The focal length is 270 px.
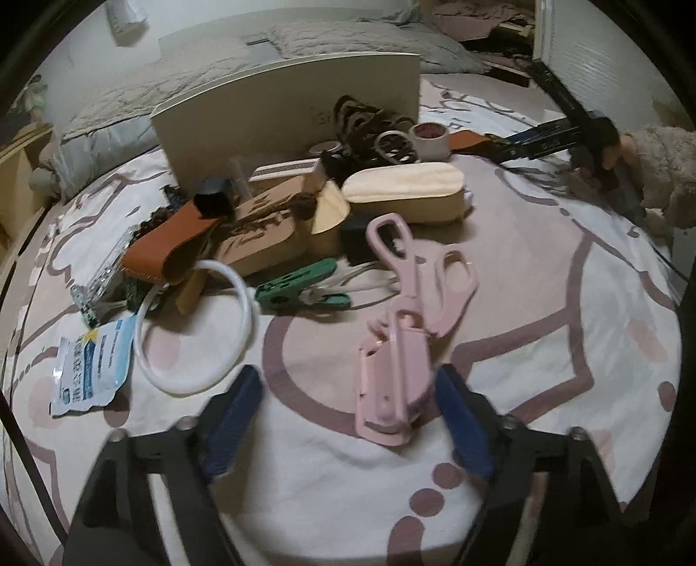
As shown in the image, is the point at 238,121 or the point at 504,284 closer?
the point at 504,284

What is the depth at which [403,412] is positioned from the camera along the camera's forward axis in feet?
0.288

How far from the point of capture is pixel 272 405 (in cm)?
10.9

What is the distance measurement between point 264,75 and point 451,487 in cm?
29.3

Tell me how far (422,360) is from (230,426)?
7.4 centimetres

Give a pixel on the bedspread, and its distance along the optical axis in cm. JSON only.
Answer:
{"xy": [543, 304], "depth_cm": 12.5}

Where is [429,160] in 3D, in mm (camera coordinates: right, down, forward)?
(90, -146, 247)

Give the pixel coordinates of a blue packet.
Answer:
[91, 370]

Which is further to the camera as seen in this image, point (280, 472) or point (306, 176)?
point (306, 176)

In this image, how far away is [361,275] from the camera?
6.09 inches

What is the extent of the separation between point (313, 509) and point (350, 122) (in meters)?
0.257

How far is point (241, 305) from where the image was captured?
148mm

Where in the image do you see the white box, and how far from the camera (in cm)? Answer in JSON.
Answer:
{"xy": [287, 104], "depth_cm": 19.2}

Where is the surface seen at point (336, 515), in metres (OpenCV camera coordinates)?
(-0.003, 0.082, 0.076)

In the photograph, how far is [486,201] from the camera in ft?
0.633

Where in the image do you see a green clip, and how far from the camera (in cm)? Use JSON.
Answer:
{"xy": [300, 285], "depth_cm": 13.1}

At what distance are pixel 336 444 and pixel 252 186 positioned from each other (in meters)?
0.183

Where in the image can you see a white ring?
(195, 331)

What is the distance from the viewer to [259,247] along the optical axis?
0.466ft

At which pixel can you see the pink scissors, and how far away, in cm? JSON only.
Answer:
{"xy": [402, 331], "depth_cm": 10.5}

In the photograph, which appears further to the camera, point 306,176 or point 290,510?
point 306,176

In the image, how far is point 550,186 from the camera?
0.701ft

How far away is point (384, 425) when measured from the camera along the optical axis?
0.308 feet
